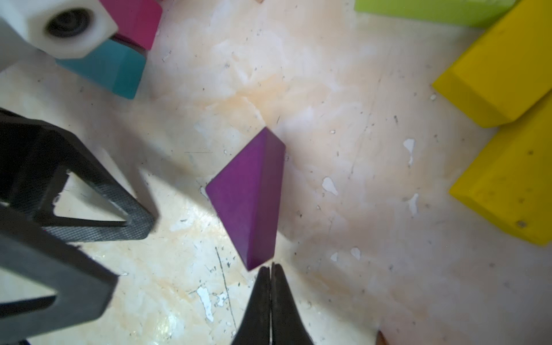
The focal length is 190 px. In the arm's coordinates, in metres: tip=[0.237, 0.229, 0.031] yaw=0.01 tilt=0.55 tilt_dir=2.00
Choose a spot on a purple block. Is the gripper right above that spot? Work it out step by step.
Purple block: at (244, 191)
Spot straight below the gripper: (278, 259)
Error right in the picture ≈ -0.009 m
Error up in the picture ≈ 0.040 m
Picture right, in the arm's axes = (cos(yaw), sin(yaw)) = (cos(0.01), sin(0.01)) = (1.000, 0.010)
Picture up, in the arm's axes = (-sin(yaw), cos(yaw)) = (-0.010, 1.000)
Move = error right · picture right + error up · picture up = -0.009 · (1.000, 0.010) + 0.040 · (-0.010, 1.000) = (-0.009, 0.040) m
Target = tip + move = (0.237, 0.229) + (-0.009, 0.040) = (0.228, 0.269) m
Length of the move = √((-0.009)² + 0.040²) = 0.041 m
Lined up (within 0.02 m)? 0.041 ≥ 0.02, so no
